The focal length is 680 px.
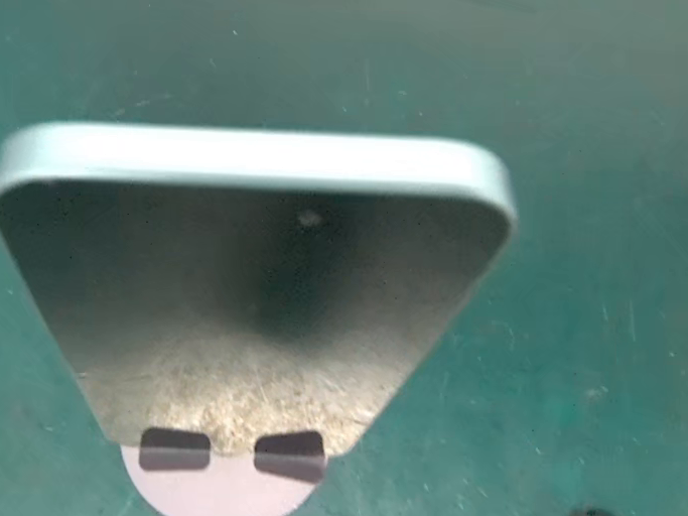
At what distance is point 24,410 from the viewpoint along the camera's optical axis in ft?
0.83

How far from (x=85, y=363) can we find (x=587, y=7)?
0.26 metres

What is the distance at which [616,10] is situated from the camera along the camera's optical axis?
12.16 inches

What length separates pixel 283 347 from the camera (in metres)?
0.13

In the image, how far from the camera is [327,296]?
111 millimetres

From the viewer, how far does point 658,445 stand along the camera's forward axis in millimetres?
303

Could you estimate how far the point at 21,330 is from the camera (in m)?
0.25

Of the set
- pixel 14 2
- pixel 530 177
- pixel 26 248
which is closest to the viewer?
pixel 26 248

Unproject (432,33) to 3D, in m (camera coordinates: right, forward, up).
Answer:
(0.036, 0.292, 0.091)

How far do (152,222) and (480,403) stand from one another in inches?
8.76

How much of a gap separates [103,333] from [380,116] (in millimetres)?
188

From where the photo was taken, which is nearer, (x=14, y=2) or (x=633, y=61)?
(x=14, y=2)

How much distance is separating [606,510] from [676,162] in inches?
5.32

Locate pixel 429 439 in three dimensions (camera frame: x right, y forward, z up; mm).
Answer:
(30, 285, -64)

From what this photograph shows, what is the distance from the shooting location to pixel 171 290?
106 millimetres

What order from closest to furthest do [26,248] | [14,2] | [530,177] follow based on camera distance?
[26,248] → [14,2] → [530,177]

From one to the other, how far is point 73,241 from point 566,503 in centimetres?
25.3

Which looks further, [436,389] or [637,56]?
[637,56]

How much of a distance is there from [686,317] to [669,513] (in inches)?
2.81

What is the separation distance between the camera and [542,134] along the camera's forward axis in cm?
30.0

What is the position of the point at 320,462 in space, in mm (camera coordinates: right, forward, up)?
(-9, 212, -55)

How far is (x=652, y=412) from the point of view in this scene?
30.3 centimetres

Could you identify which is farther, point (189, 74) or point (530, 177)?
point (530, 177)
